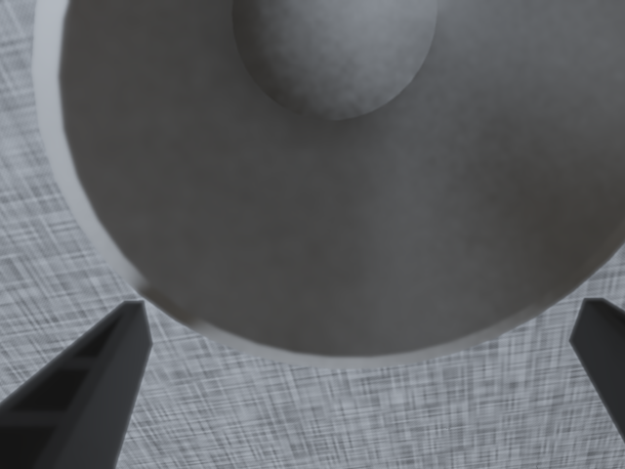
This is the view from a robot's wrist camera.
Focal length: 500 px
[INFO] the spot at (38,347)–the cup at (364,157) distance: 16 cm
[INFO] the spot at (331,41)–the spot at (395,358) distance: 9 cm
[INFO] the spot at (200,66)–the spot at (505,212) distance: 7 cm
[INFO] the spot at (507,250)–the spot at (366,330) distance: 3 cm
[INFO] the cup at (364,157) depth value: 14 cm
